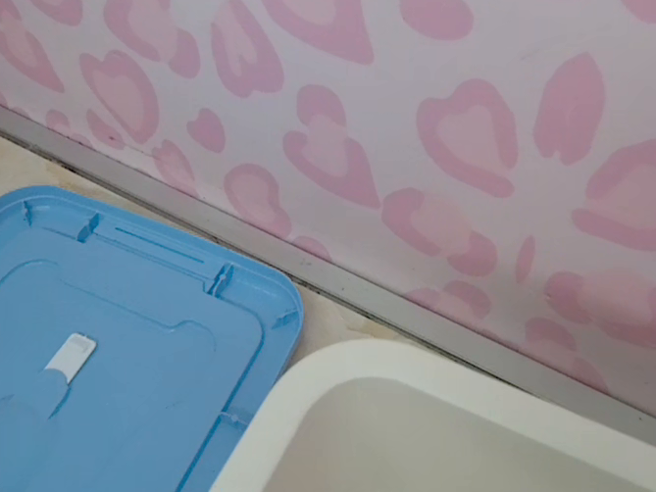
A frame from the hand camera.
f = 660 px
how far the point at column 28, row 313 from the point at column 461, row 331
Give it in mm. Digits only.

275

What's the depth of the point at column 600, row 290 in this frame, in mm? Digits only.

356

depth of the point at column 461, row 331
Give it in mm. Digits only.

427

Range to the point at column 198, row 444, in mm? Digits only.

362

